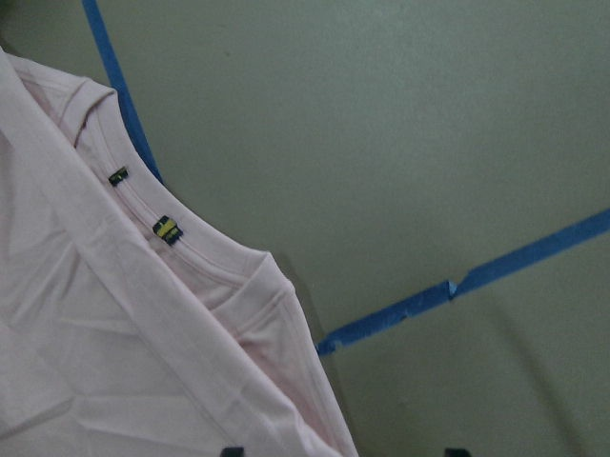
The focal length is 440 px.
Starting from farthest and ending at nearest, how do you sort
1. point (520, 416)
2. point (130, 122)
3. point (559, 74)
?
point (130, 122)
point (559, 74)
point (520, 416)

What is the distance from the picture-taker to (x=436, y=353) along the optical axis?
0.22 m

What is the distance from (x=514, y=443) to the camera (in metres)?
0.21

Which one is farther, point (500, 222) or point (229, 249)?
point (229, 249)

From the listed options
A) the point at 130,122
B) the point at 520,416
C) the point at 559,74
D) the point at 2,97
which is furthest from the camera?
the point at 2,97

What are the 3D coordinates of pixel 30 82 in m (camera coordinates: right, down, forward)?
(-0.192, -0.101, 0.305)

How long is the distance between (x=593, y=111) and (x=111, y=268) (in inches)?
10.93

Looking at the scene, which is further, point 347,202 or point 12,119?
point 12,119

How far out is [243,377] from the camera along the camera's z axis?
0.24 m

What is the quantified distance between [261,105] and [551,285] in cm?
18.6

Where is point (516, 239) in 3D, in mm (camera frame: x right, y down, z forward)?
(106, 6, 223)

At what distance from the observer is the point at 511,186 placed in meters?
0.23

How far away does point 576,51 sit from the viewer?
9.22 inches

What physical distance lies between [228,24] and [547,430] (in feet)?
0.94

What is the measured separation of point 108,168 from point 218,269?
0.10 m

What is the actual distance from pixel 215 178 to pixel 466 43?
16.3cm

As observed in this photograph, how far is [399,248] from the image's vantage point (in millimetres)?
235

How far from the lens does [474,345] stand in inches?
8.58

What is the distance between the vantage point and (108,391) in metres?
0.25

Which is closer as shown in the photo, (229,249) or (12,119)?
(229,249)

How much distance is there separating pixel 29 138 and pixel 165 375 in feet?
0.60

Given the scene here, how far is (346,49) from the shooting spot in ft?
0.86

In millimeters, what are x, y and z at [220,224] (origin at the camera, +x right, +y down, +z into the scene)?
(-50, -2, 258)
